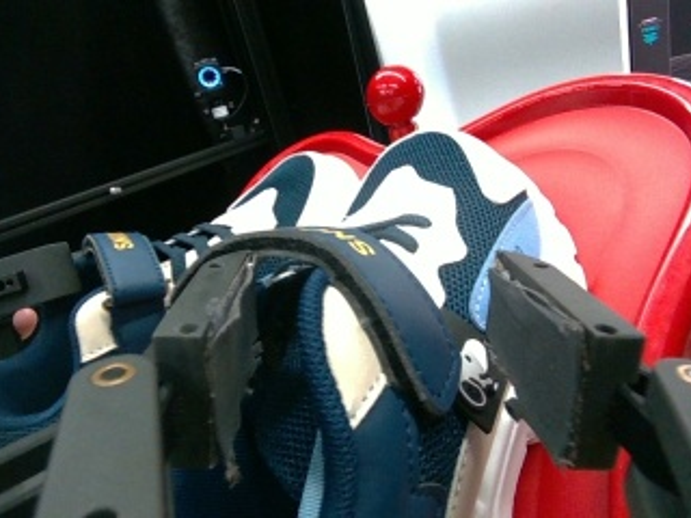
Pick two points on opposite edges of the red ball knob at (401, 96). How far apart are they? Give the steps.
Physical span ≈ 2.8 cm
Endpoints: (373, 111), (421, 87)
Span in the image = √((421 - 373)² + (111 - 87)²) = 54 px
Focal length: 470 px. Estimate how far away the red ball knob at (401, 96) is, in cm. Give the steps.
Distance from the camera = focal length · physical span / span in the image = 470 · 2.8 / 54 = 24.4 cm
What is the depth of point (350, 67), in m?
1.25
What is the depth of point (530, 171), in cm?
21.6
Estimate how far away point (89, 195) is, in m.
1.06
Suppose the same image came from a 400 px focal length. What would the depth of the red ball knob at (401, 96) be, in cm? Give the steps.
Distance from the camera = focal length · physical span / span in the image = 400 · 2.8 / 54 = 20.7 cm
